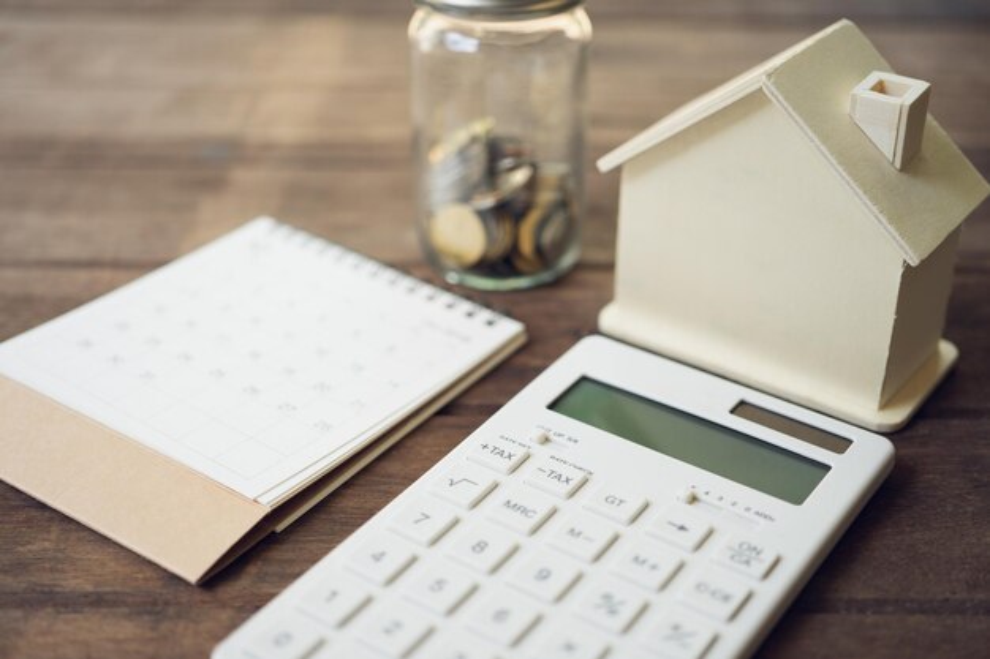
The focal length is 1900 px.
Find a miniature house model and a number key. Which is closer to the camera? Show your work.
Miniature house model: pixel (797, 233), depth ≈ 55.1 cm
Number key: pixel (503, 618), depth ≈ 47.7 cm
Depths: 47.7 < 55.1
Closer to the camera: number key
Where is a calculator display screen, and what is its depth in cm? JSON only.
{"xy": [693, 441], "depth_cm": 53.7}
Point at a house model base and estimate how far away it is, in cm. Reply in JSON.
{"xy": [778, 387], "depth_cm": 57.1}
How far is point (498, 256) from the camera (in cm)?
63.0
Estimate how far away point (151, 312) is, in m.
0.608
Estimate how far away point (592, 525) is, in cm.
50.3
